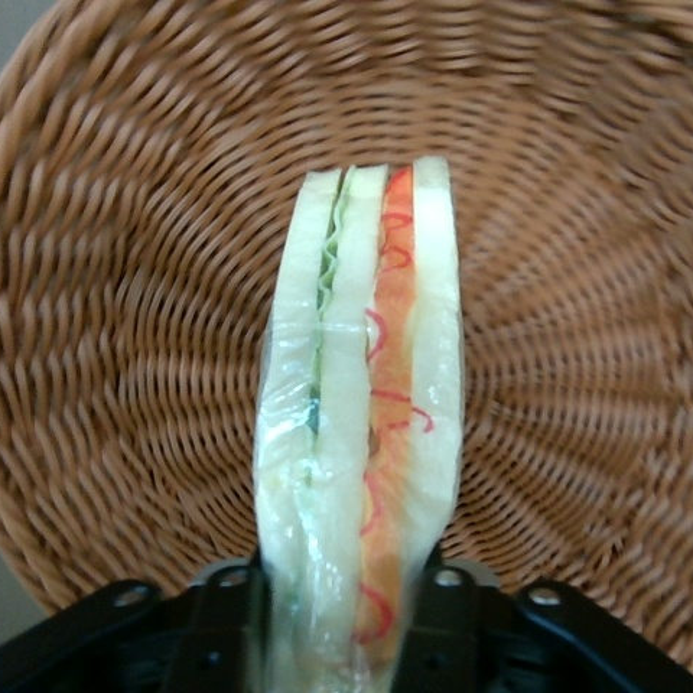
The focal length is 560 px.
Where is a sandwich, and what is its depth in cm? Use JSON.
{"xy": [360, 432], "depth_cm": 13.0}
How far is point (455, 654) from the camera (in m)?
0.087
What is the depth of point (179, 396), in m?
0.223
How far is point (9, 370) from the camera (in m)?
0.189
